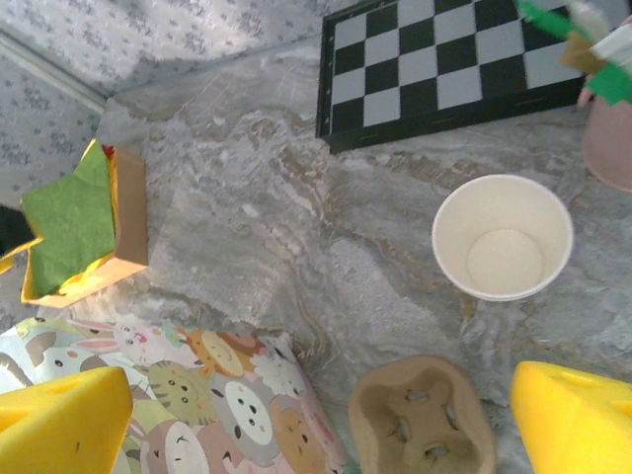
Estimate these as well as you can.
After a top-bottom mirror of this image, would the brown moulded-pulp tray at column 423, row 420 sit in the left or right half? Right.
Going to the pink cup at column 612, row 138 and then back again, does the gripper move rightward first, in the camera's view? Yes.
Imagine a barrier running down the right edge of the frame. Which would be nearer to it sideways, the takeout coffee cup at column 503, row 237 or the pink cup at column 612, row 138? The pink cup.
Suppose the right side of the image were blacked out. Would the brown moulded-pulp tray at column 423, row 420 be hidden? Yes.
